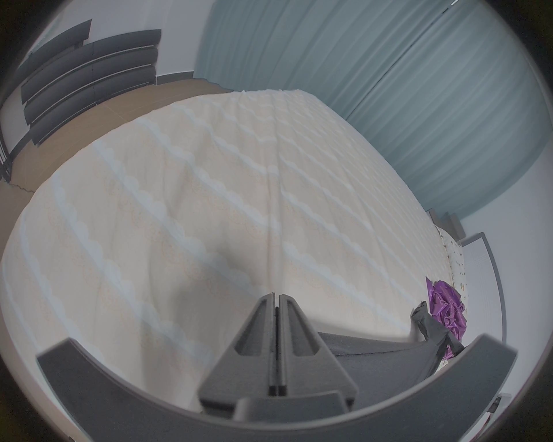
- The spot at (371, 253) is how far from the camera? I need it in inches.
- 10.1 inches
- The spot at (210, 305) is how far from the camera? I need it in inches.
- 4.7 inches
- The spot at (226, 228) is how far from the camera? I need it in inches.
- 6.4 inches
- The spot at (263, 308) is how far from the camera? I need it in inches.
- 3.0 inches
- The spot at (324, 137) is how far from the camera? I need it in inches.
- 16.8 inches
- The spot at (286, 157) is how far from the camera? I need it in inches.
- 10.8 inches
